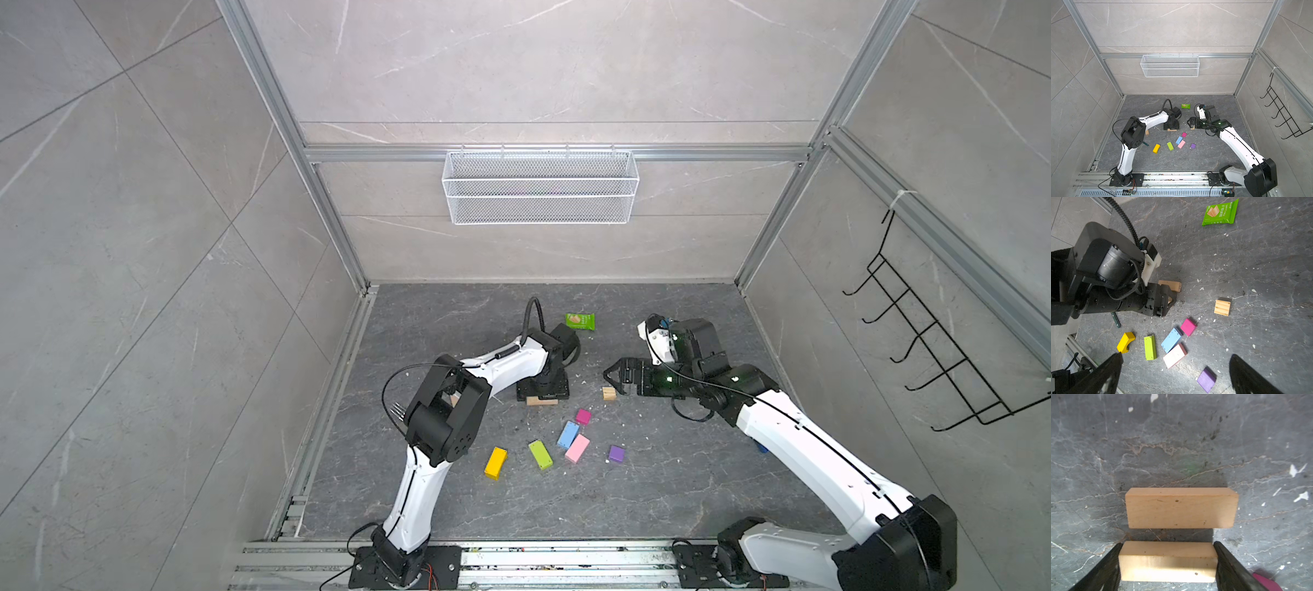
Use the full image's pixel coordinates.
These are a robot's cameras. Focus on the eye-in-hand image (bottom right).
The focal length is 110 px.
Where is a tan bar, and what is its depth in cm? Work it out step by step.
Pixel: (1167, 571)
Edges: (1119, 561), (1217, 563)
Apparent size = sqrt((1217 - 1119)^2 + (563 - 561)^2) = 98 px
Physical size: about 7.2 cm
Depth = focal length * physical size / apparent size = 110 * 7.2 / 98 = 8.1 cm
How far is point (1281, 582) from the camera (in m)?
0.118
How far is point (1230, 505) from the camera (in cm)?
7.4
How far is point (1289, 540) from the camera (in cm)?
10.2
